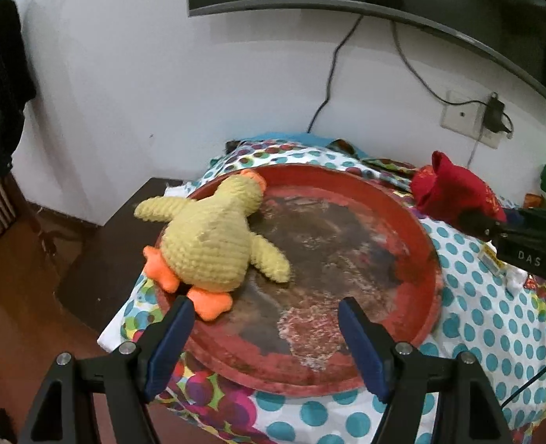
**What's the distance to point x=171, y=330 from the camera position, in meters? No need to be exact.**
0.08

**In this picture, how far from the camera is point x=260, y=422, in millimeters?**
145

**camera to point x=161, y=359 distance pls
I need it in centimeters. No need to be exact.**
7

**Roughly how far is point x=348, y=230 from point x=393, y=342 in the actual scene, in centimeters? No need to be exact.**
25

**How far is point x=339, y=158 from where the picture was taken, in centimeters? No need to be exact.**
44

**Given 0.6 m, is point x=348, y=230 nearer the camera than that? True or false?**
true

